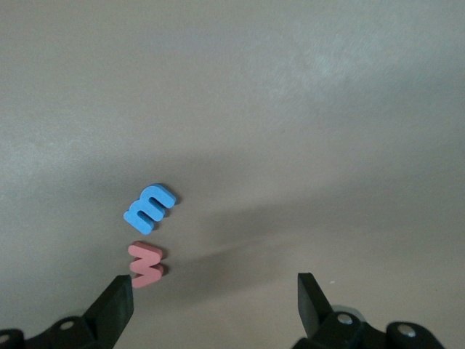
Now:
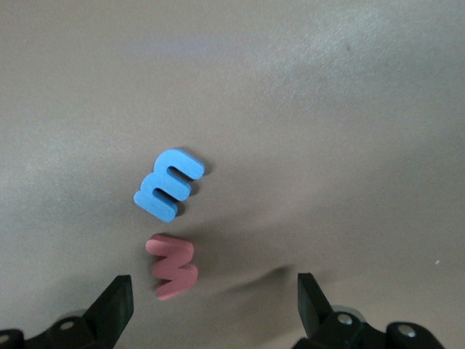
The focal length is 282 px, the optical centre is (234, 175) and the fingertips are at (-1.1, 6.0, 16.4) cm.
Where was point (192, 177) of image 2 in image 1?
[166, 206]
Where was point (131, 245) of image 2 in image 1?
[118, 246]
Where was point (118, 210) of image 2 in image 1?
[110, 220]
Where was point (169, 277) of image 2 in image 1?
[142, 273]
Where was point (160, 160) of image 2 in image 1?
[145, 192]
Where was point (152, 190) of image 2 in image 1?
[137, 212]
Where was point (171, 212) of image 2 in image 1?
[149, 228]
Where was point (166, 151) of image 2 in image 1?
[150, 186]
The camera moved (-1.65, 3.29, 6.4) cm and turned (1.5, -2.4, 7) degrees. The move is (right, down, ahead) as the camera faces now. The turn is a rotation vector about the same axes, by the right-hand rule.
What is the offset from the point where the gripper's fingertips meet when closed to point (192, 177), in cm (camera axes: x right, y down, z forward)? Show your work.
Match in image 1: (166, 206)
Lens distortion: small
Without the rotation = (166, 206) rotated by (-1.5, 2.4, -7) degrees = (183, 220)
Disparity in y = 220 - 177 = 43 px
Pixels from centre = 220 - 175 = 45 px
Depth = (focal length · move down - pixels from centre · move ahead) / disparity = (282 · 3.29 - 45 · 6.4) / 43 = (927.78 - 288) / 43 = 639.78 / 43 = 14.9 cm
Right of the camera = (x - centre x) · depth / focal length = (192 - 234) · 14.9 / 282 = -2.2 cm
Down from the camera = (y - centre y) · depth / focal length = (177 - 175) · 14.9 / 282 = 0.1 cm
Offset = (right, down, depth) - fingertips = (-2.2, 0.1, 14.9) - (-1.1, 6.0, 16.4) = (-1.1, -5.9, -1.5) cm
Between the fingers? no
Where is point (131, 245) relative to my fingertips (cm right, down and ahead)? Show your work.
Match in image 1: (118, 246)
Lens distortion: small
Without the rotation = (118, 246) rotated by (-1.5, 2.4, -7) degrees = (141, 266)
Disparity in y = 266 - 245 = 21 px
Pixels from centre = 266 - 175 = 91 px
Depth = (focal length · move down - pixels from centre · move ahead) / disparity = (282 · 3.29 - 91 · 6.4) / 21 = (927.78 - 582.4) / 21 = 345.38 / 21 = 16.4 cm
Right of the camera = (x - centre x) · depth / focal length = (131 - 234) · 16.4 / 282 = -6.0 cm
Down from the camera = (y - centre y) · depth / focal length = (245 - 175) · 16.4 / 282 = 4.1 cm
Offset = (right, down, depth) - fingertips = (-6.0, 4.1, 16.4) - (-1.1, 6.0, 16.4) = (-4.9, -1.9, 0.0) cm
Between the fingers? no
